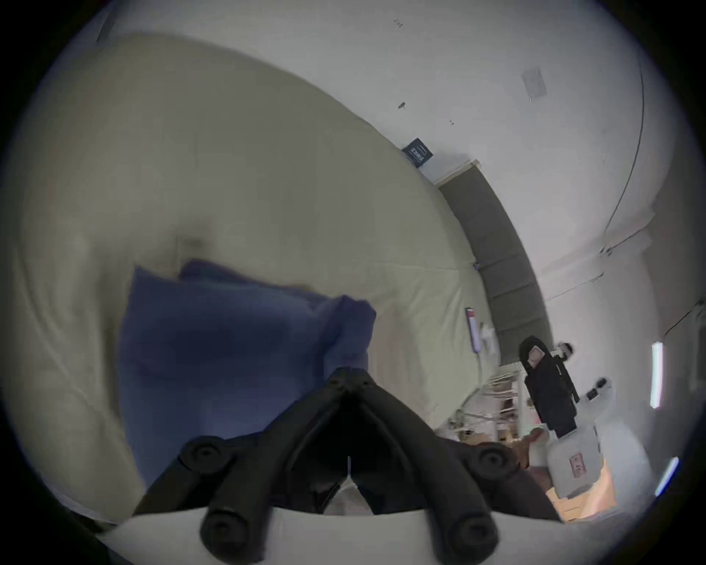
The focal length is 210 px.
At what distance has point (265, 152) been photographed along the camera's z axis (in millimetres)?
261

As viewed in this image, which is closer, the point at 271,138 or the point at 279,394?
the point at 279,394

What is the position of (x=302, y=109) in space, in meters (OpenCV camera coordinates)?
(-0.133, -0.456, 0.409)

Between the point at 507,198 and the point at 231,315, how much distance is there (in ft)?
6.770

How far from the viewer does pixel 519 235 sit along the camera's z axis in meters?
0.818

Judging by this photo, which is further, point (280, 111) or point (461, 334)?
point (461, 334)

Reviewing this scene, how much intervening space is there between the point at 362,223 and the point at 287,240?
17.2cm

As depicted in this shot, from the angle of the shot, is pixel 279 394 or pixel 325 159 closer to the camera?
pixel 279 394

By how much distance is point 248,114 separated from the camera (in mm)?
263

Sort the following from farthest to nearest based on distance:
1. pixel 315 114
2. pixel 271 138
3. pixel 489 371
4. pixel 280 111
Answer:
pixel 489 371, pixel 315 114, pixel 280 111, pixel 271 138

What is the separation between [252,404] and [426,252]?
53.7 centimetres

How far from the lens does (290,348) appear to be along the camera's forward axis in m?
0.173

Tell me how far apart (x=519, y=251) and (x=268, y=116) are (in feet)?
3.607

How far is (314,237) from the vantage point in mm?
273

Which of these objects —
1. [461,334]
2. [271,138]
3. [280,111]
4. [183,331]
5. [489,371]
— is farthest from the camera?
[489,371]

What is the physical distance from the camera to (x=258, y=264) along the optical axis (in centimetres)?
20.1

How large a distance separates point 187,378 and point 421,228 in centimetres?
63.1

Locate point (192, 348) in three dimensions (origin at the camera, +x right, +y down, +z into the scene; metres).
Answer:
(-0.120, 0.048, 0.120)

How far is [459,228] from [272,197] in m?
0.991

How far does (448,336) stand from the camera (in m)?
0.488

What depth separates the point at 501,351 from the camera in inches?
30.21

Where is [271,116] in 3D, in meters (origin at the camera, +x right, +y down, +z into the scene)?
(-0.163, -0.335, 0.308)

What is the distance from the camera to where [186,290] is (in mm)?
130
